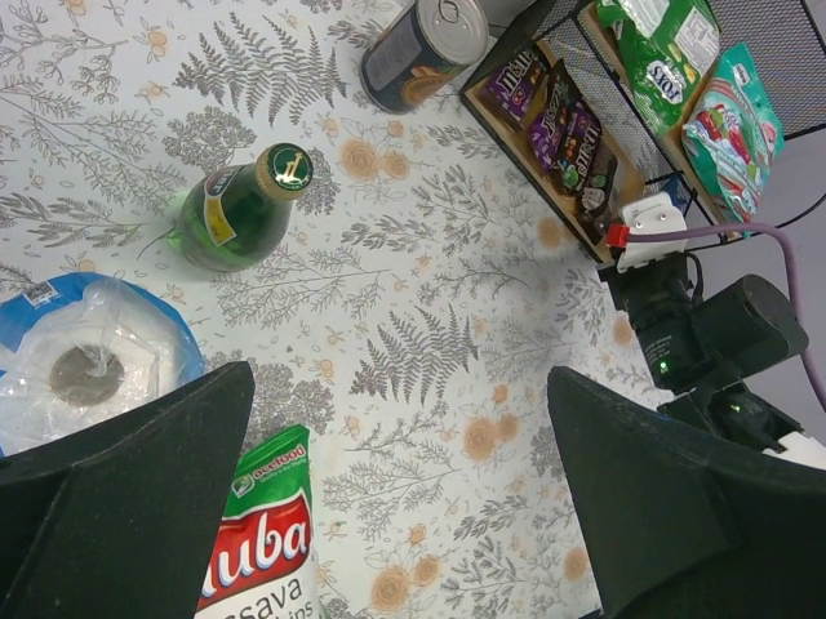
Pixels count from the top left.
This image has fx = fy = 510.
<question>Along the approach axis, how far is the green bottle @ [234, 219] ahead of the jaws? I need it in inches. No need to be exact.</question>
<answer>6 inches</answer>
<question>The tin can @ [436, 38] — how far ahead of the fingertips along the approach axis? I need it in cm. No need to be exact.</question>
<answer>36 centimetres</answer>
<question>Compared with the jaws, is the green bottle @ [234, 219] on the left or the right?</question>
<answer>left</answer>
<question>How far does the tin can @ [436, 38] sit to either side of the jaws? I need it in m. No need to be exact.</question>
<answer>right: 0.03 metres</answer>
